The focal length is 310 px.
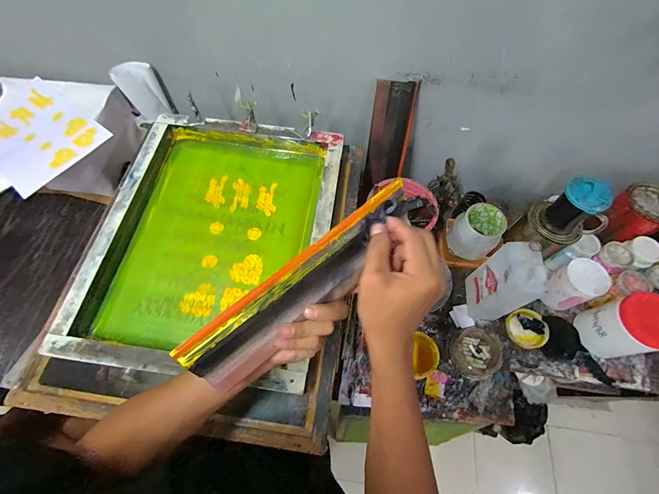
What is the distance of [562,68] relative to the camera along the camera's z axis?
0.594 meters

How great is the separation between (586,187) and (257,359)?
0.624 meters

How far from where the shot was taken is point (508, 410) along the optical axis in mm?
609

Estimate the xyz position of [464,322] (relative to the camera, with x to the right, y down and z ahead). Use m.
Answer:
(0.302, 0.168, 0.686)

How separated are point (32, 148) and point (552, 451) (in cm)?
203.0

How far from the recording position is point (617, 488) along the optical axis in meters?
1.186

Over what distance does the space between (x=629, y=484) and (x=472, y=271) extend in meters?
1.286

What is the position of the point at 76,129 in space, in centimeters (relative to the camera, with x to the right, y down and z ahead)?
(-60.9, -28.4, 74.1)

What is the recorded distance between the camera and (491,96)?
68.4 cm

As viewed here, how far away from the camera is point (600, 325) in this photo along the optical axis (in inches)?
24.07

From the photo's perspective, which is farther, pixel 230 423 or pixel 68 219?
pixel 68 219

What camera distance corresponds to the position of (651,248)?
671 mm

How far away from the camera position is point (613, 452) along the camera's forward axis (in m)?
1.222

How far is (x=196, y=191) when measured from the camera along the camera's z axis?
0.641 metres

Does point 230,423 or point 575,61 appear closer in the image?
point 230,423

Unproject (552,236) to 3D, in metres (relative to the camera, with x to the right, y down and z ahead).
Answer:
(0.461, -0.022, 0.635)

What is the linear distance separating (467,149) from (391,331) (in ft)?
2.238

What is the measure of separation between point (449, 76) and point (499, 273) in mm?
433

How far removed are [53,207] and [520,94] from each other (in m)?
1.178

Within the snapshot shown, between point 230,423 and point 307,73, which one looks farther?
point 307,73

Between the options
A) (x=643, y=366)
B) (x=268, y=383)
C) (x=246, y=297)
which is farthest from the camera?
(x=643, y=366)

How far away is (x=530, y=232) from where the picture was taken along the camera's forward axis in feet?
2.167

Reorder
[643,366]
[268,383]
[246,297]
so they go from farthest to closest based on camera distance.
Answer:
[643,366], [268,383], [246,297]
